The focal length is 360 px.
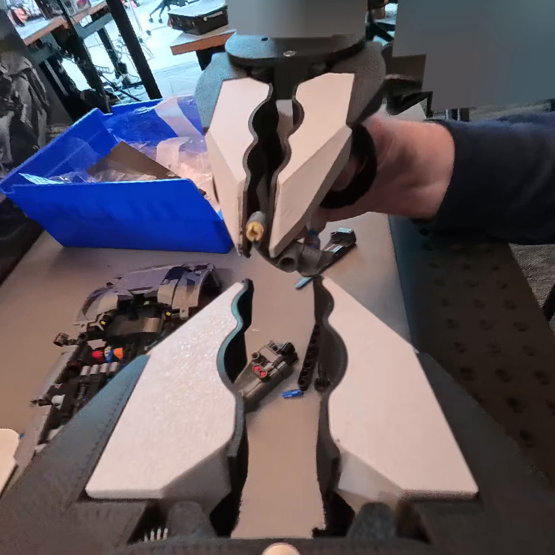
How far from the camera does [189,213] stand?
0.384 m

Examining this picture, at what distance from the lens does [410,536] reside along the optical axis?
0.057 m

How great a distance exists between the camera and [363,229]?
0.401 meters

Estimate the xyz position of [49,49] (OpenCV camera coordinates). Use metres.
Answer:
(-1.464, -1.434, 2.535)

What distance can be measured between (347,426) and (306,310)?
0.871 feet

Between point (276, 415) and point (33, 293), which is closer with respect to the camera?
point (276, 415)

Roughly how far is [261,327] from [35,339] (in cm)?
25.8

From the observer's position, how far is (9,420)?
1.047ft

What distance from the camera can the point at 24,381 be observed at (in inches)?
13.81

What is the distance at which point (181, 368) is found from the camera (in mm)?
87

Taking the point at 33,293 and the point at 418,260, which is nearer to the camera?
the point at 418,260

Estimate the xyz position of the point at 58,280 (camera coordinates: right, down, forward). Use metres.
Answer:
(-0.278, 0.009, 0.465)

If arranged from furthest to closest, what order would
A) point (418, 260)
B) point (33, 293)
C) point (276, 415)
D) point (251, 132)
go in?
point (33, 293), point (418, 260), point (276, 415), point (251, 132)

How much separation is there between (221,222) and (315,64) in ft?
0.709

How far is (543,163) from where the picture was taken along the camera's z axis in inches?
10.94

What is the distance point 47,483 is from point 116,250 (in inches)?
18.27

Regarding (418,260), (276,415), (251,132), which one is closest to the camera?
(251,132)

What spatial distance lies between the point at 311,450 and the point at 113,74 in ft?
13.276

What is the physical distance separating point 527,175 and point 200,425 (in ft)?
1.026

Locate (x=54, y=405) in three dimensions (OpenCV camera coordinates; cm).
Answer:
(-16.8, 9.8, 26.3)

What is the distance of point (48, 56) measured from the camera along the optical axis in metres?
2.531

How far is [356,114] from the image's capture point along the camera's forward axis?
6.18 inches
